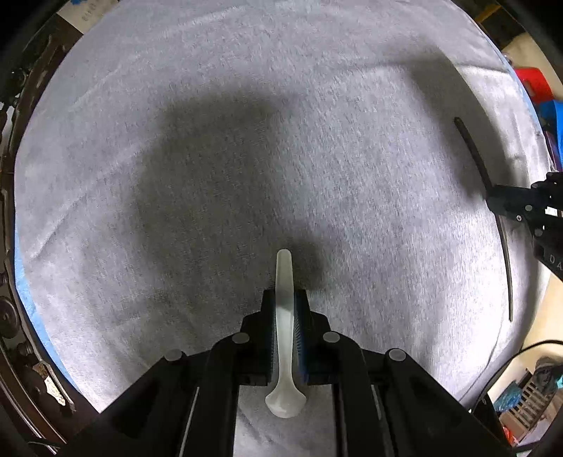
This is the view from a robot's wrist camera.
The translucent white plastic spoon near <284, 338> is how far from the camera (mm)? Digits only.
125

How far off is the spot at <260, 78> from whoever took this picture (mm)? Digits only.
116

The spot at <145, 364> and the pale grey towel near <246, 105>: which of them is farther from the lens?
spot at <145, 364>

